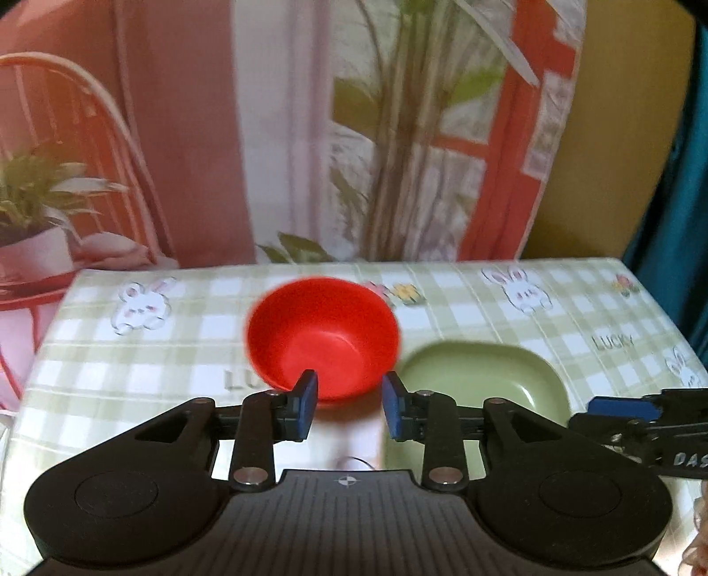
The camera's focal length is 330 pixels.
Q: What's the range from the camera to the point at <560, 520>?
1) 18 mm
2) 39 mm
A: 2) 39 mm
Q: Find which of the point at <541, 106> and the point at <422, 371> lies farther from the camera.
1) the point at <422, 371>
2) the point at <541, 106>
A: 2) the point at <541, 106>
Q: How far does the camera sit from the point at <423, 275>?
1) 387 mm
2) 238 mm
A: 1) 387 mm
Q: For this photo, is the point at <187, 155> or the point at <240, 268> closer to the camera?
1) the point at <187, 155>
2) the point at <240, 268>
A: 1) the point at <187, 155>
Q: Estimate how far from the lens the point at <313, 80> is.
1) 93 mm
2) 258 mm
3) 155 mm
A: 2) 258 mm
